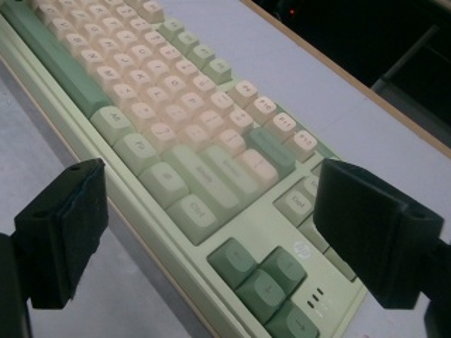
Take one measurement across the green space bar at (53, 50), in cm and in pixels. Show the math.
Actual span ≈ 1.8 cm
Edge pixels: (41, 62), (61, 44)
Apparent span = √((61 − 41)² + (62 − 44)²) = 27 px
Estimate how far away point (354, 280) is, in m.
0.161
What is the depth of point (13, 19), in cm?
20.6
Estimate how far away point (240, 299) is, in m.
0.137
